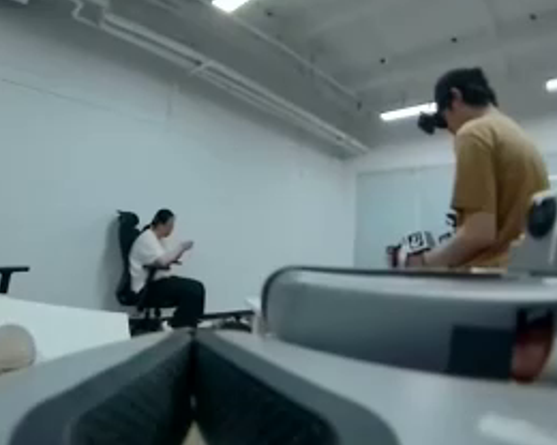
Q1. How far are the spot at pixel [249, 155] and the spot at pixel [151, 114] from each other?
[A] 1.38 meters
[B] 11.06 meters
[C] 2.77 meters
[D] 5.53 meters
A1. [A] 1.38 meters

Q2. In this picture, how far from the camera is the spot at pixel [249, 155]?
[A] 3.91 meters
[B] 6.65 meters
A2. [A] 3.91 meters

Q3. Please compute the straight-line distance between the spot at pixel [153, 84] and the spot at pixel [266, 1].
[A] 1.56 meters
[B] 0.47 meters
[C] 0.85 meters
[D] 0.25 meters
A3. [A] 1.56 meters

